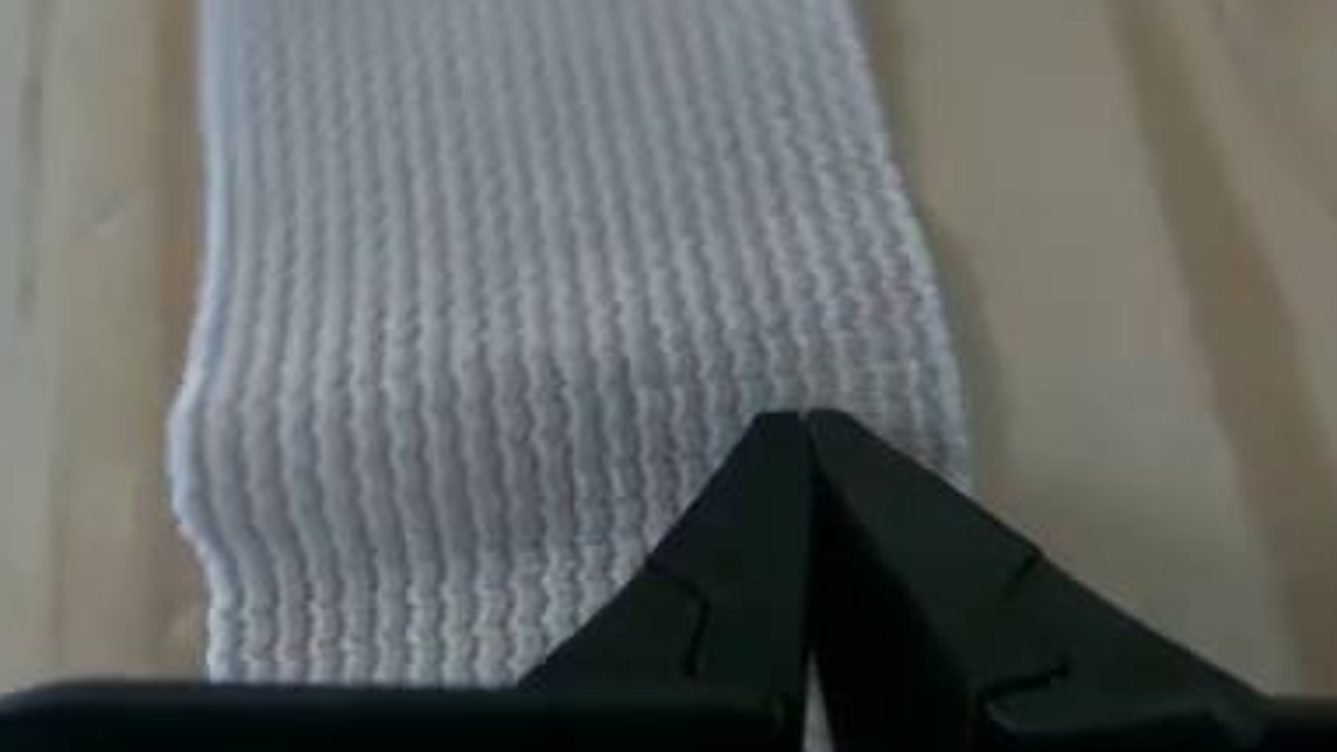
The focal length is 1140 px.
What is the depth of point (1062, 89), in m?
0.118
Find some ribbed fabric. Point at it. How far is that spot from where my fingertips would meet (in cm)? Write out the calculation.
Where the fingertips would meet: at (799, 466), depth ≈ 11.0 cm
Ribbed fabric: at (565, 253), depth ≈ 11.4 cm
Ahead = object depth - fingertip depth = 11.4 - 11.0 = 0.4 cm
Right of the fingertips ≈ -2.3 cm
Down from the fingertips ≈ -2.1 cm
Distance = sqrt(ahead^2 + right^2 + down^2) = sqrt(0.4^2 + (-2.3)^2 + (-2.1)^2) = 3.1 cm
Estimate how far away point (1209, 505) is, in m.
0.103
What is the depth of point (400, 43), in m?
0.126
